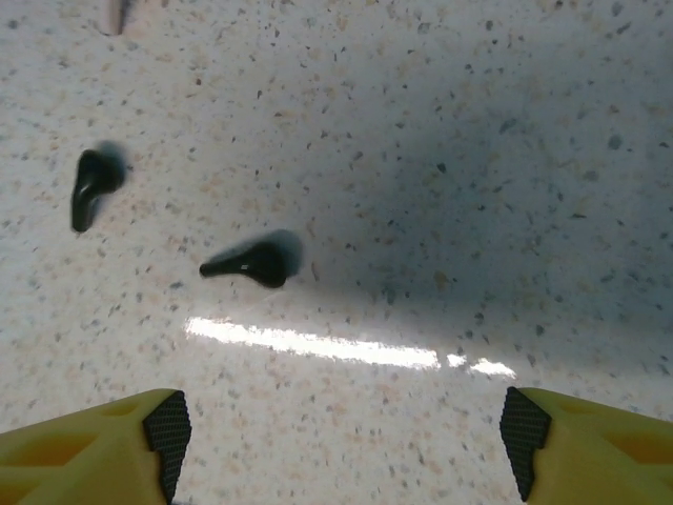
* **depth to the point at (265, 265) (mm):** 135
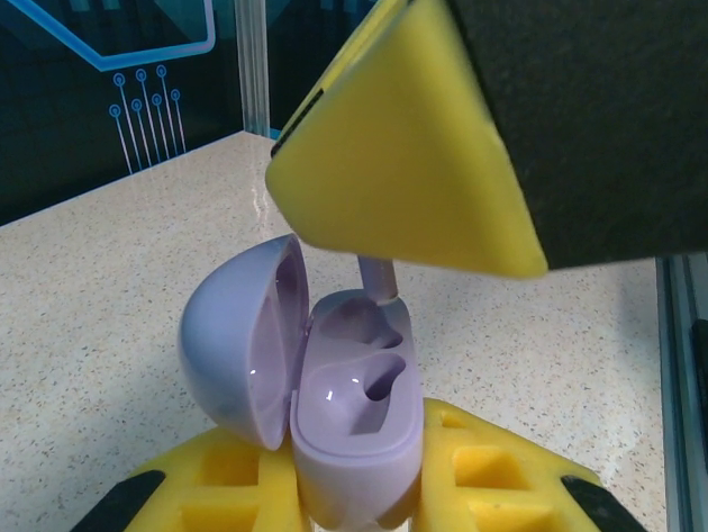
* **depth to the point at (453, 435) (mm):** 70
